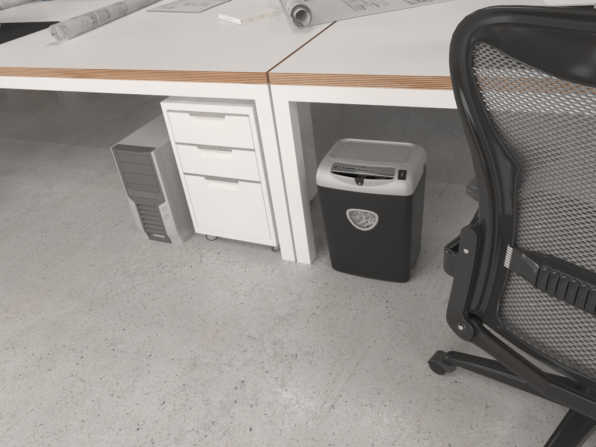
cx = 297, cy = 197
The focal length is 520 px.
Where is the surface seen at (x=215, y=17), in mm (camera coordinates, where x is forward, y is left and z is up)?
(2490, 398, 871)

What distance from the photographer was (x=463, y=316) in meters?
1.07

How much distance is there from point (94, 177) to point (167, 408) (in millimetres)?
1751

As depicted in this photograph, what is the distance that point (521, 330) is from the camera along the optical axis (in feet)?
3.27

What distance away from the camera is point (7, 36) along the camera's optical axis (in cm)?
268

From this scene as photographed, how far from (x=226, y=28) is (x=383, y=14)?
675mm

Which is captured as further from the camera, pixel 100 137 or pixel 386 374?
pixel 100 137

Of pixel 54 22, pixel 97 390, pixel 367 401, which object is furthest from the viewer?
pixel 54 22

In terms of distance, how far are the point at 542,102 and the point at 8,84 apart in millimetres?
2144

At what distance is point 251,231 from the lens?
6.73ft

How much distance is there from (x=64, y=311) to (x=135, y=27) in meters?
1.39

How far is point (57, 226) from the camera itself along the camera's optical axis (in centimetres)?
249

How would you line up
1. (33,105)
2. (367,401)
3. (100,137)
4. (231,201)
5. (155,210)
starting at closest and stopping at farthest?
1. (367,401)
2. (231,201)
3. (155,210)
4. (100,137)
5. (33,105)

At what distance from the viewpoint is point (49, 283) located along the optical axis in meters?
2.11

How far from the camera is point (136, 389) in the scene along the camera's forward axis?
1592 millimetres

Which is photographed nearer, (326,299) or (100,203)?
(326,299)

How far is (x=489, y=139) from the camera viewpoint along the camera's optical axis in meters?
0.93

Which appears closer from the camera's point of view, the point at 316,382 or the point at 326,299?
the point at 316,382

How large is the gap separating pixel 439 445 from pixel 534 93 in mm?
956

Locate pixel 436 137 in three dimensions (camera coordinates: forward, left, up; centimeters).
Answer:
(282, -76, 33)

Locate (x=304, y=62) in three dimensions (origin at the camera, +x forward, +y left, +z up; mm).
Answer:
(1681, -20, 440)

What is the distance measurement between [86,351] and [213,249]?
2.07ft

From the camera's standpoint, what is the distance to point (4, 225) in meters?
2.56
